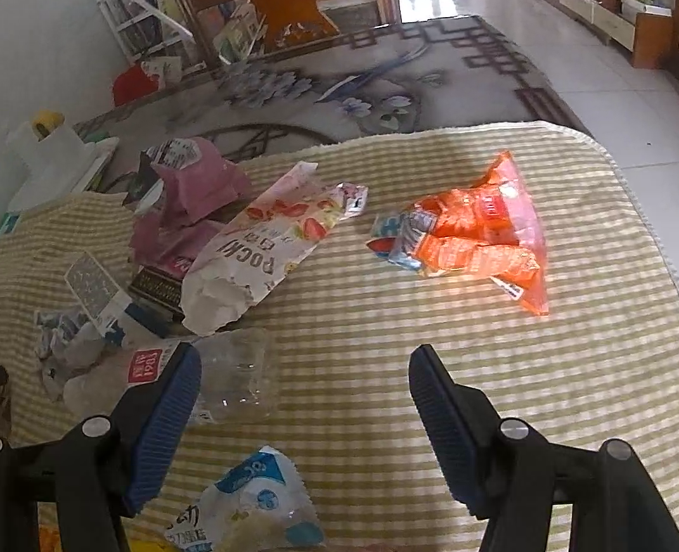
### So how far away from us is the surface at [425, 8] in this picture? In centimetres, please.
About 247.7 centimetres from the camera.

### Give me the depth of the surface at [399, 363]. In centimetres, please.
The depth is 24.7 centimetres.

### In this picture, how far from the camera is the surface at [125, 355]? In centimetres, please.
That's 24.0 centimetres.

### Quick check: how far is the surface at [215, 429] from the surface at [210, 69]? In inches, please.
I'd say 26.4 inches.

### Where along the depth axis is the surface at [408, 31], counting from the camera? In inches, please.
It's roughly 21.3 inches from the lens.

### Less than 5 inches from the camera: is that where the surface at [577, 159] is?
No.

